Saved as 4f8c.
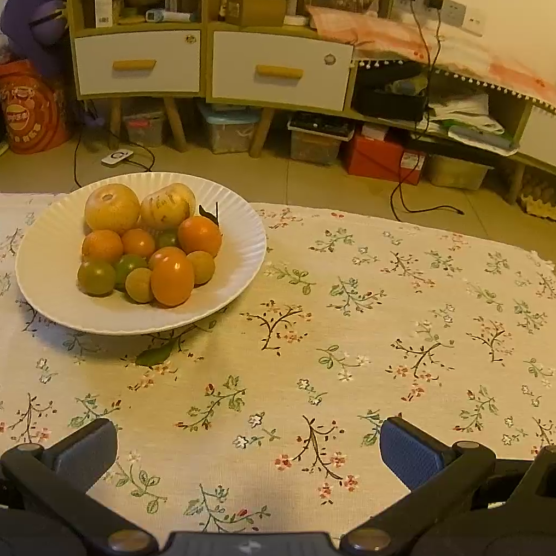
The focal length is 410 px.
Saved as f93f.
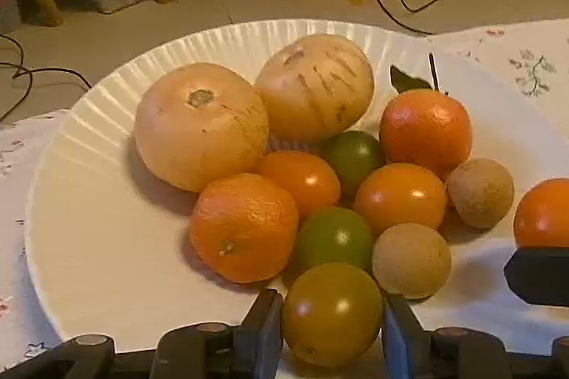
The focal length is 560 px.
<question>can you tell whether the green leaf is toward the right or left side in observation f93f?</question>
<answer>Right</answer>
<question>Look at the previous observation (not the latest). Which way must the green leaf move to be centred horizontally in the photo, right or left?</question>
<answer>Right</answer>
